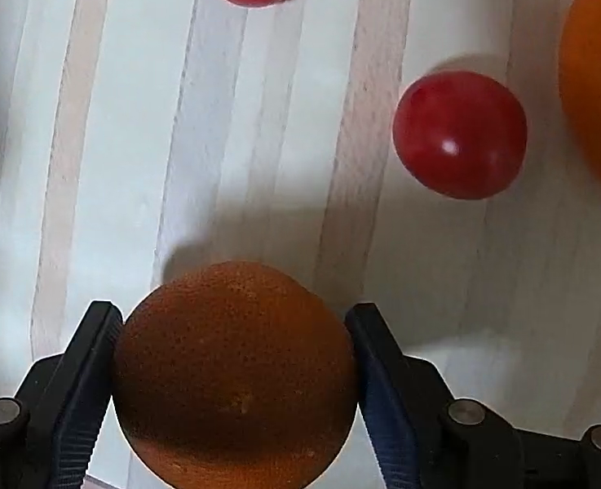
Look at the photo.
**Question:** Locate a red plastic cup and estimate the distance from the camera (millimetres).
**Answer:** can't see any red plastic cup

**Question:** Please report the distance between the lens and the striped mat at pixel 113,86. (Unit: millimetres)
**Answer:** 134 mm

